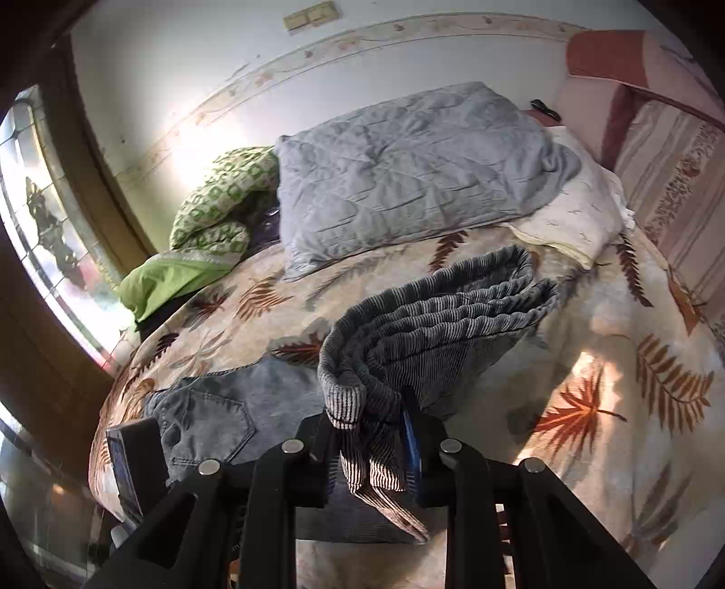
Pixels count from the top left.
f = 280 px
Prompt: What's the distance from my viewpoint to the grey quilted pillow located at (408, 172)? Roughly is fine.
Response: 47 cm

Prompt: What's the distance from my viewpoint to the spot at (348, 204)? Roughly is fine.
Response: 50 cm

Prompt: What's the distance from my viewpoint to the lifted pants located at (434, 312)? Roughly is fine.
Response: 13 cm

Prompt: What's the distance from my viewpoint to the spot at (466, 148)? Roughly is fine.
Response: 43 cm

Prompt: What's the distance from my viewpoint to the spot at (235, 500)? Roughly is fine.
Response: 6 cm

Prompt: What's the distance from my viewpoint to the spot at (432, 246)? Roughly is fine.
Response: 51 cm

